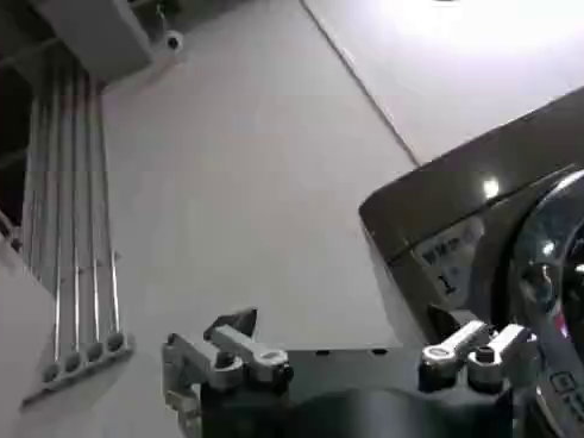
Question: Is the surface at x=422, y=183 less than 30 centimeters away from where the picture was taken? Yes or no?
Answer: No.

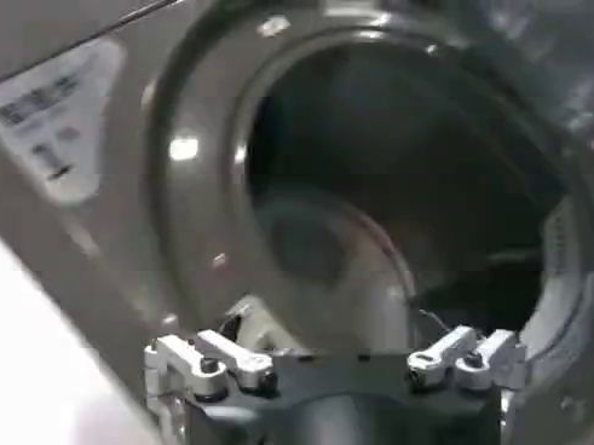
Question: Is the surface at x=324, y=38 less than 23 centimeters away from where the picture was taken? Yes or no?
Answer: No.

